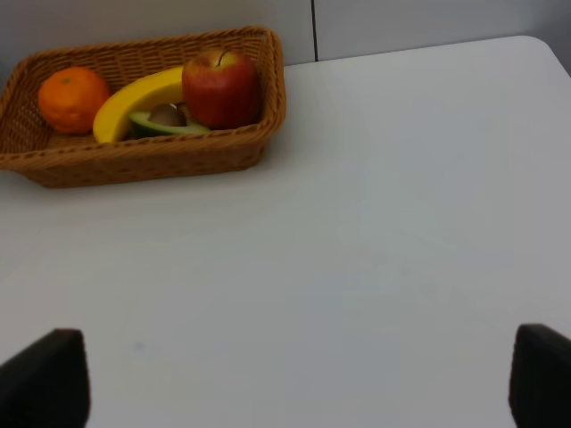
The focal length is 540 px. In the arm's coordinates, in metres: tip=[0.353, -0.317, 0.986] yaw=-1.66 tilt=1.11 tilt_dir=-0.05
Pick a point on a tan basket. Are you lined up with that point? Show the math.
Tan basket: at (134, 161)
Spot straight below the gripper: below the picture
Error right in the picture ~ -0.163 m
Error up in the picture ~ 0.318 m
Picture right, in the arm's axes = (cos(yaw), sin(yaw)) = (cos(-1.66), sin(-1.66)) = (-0.089, -0.996)
Picture up, in the arm's axes = (-sin(yaw), cos(yaw)) = (0.996, -0.089)
Move = error right * picture right + error up * picture up = -0.163 * (-0.089, -0.996) + 0.318 * (0.996, -0.089) = (0.331, 0.134) m
Goal = tip + move = (0.353, -0.317) + (0.331, 0.134) = (0.684, -0.183) m
Distance to move = sqrt(0.331**2 + 0.134**2) = 0.357 m
Lined up (within 0.02 m)? 0.357 >= 0.02, so no
